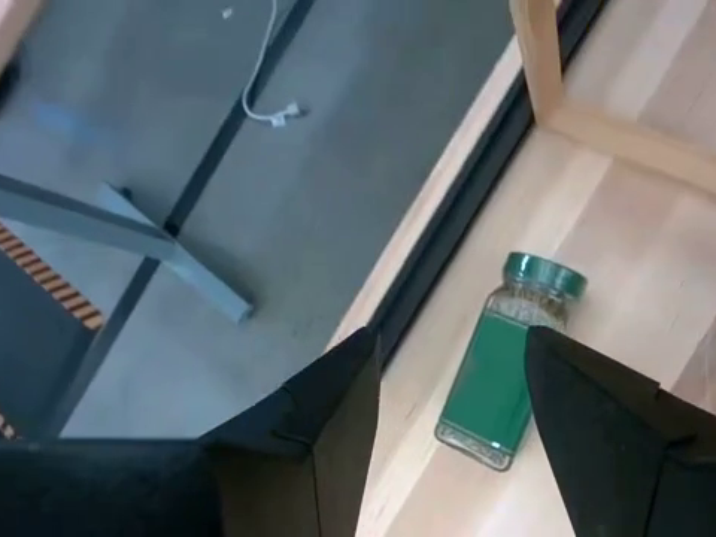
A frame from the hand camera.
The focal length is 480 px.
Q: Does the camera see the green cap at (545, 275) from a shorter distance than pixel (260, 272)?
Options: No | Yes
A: Yes
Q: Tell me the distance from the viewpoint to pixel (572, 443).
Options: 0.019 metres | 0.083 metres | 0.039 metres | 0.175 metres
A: 0.083 metres
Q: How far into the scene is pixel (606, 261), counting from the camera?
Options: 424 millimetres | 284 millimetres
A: 284 millimetres
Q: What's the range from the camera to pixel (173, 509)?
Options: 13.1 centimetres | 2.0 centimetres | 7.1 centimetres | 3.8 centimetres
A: 3.8 centimetres
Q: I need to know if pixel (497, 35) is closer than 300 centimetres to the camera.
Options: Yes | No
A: Yes
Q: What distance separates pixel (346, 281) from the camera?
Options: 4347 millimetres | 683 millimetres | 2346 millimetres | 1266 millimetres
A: 1266 millimetres
